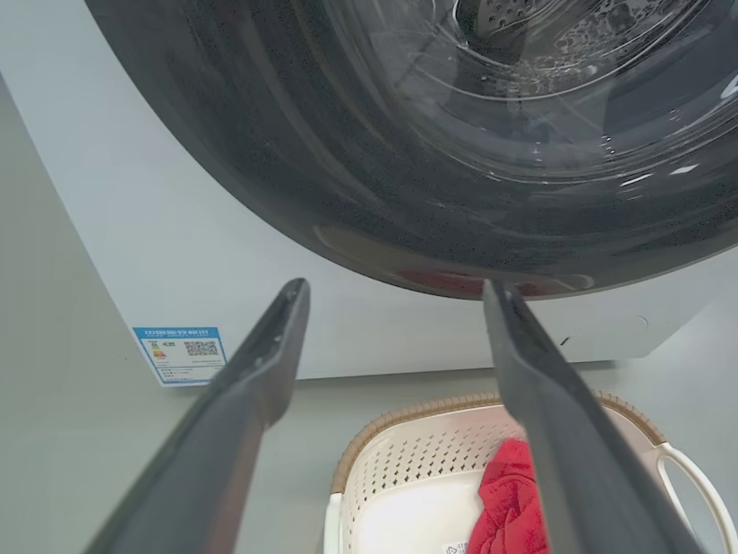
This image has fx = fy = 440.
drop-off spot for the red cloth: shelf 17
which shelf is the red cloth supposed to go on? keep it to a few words shelf 17
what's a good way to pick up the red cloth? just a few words pinch a fold and lift
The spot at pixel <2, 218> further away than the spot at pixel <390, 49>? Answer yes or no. yes
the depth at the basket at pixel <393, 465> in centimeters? around 38.9cm
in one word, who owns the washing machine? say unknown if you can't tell unknown
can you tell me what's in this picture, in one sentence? a gripper's two grey fingers reach in front of a white front-loading washing machine with a dark round door, above a white basket holding a red cloth.
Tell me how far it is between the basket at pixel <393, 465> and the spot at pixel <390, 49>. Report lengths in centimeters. around 32.9cm
